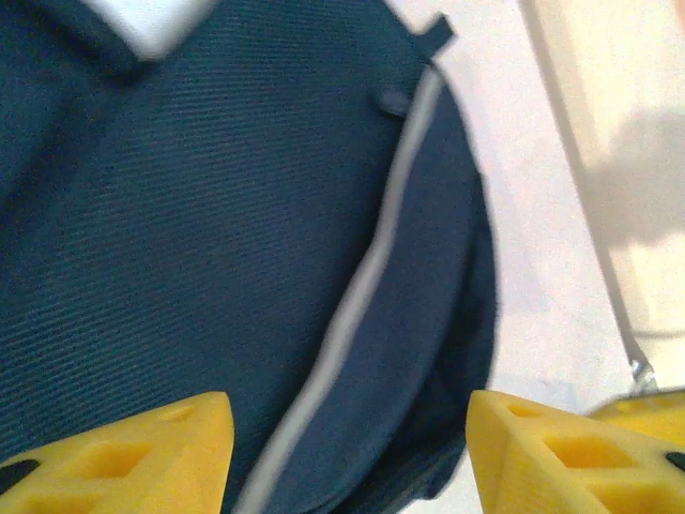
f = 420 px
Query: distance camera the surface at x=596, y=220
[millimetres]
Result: 550 mm
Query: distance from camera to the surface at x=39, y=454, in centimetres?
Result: 6.6 cm
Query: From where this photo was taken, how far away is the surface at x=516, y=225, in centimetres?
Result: 41.6 cm
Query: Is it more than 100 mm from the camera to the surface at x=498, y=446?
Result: no
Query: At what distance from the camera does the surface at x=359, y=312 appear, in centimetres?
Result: 18.1 cm
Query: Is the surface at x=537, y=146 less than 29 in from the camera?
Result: yes
